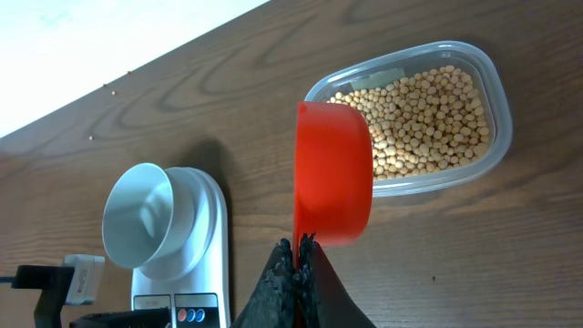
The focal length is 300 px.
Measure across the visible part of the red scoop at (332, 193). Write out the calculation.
Physical span ≈ 5.4 cm
Edges: (332, 245), (334, 104)
Span in pixels = √((334 - 332)² + (245 - 104)²) = 141 px
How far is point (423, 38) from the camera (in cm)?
32.2
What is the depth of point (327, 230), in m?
0.103
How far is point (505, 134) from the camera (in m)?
0.205
